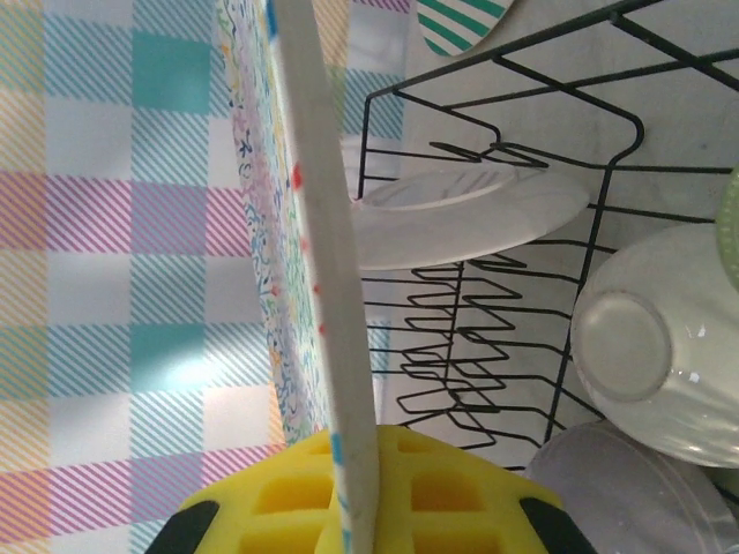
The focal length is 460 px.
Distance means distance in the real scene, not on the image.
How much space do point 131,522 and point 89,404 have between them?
16.9 centimetres

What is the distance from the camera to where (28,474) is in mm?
540

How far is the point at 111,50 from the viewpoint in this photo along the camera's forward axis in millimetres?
522

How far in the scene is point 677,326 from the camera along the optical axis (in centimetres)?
17.6

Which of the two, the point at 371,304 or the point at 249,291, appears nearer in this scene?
the point at 249,291

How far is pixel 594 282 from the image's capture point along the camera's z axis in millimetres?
221

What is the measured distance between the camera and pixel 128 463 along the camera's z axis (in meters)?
0.576

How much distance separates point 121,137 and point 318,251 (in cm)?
57.8

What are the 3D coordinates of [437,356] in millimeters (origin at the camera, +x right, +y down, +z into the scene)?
(85, 89, 522)

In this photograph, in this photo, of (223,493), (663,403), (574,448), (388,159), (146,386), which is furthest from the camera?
(388,159)

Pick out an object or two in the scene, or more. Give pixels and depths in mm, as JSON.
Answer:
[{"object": "cream bowl", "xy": [658, 347], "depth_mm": 181}, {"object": "white plate", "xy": [462, 212], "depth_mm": 268}]

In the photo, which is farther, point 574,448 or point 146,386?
point 146,386

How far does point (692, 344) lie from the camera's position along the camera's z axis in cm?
17.3

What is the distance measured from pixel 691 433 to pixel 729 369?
0.033 m

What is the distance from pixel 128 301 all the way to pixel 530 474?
0.492m

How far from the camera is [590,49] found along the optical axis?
325mm

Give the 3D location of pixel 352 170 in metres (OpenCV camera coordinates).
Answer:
(-0.014, -0.151, 0.631)

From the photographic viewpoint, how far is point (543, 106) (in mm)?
369
